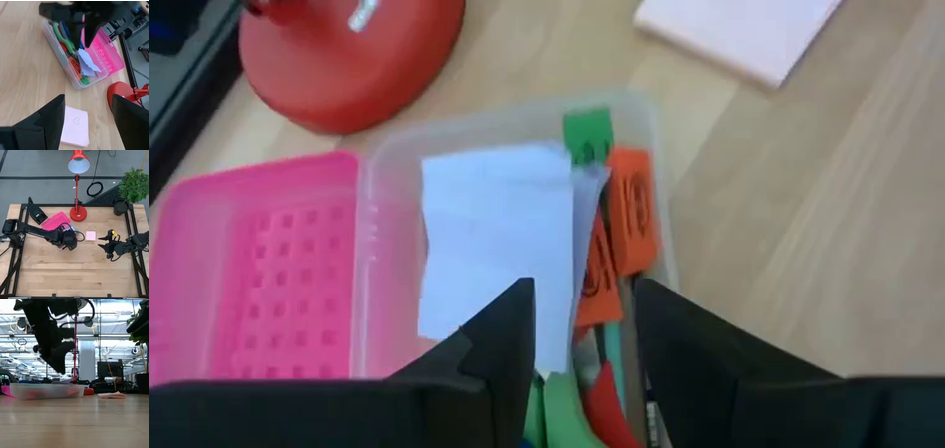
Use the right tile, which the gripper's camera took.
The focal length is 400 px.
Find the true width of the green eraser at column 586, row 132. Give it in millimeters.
approximately 21 mm
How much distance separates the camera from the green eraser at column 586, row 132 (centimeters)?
approximately 16.4 cm
